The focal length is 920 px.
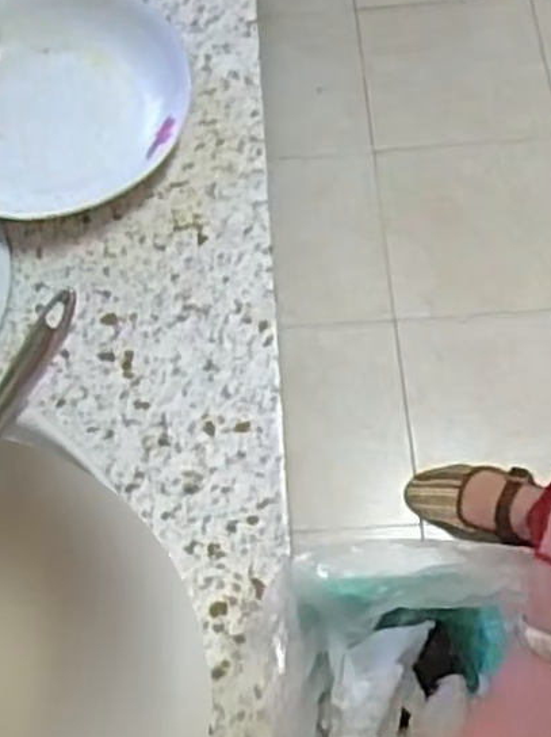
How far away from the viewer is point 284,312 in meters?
1.326

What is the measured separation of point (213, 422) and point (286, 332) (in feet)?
2.736

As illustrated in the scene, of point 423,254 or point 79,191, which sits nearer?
point 79,191

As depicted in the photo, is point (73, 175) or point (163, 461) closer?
point (163, 461)

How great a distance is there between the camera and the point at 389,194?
143.2 centimetres

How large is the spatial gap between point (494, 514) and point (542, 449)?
10.7 centimetres

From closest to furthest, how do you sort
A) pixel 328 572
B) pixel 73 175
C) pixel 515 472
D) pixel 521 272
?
1. pixel 328 572
2. pixel 73 175
3. pixel 515 472
4. pixel 521 272

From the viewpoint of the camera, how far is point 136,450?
0.485 meters

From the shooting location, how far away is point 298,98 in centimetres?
147.7

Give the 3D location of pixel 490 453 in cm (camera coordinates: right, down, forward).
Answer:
(28.3, 11.0, 124.5)

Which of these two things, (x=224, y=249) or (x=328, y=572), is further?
(x=224, y=249)

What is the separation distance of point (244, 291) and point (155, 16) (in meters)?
0.202

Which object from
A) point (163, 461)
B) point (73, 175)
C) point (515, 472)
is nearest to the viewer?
point (163, 461)

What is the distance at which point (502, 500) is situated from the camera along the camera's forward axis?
1204 millimetres

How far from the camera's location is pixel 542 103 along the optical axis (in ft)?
4.792

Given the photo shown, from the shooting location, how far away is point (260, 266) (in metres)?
0.521

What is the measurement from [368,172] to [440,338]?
31.0 cm

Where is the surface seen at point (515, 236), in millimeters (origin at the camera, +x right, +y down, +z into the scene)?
(351, -195, 1365)

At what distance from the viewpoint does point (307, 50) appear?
1512 mm

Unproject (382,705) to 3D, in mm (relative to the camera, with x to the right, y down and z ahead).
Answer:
(54, 171, 489)

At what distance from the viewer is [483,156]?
144.6cm

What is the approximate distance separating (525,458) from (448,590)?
0.840m

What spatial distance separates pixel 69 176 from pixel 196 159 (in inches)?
3.04
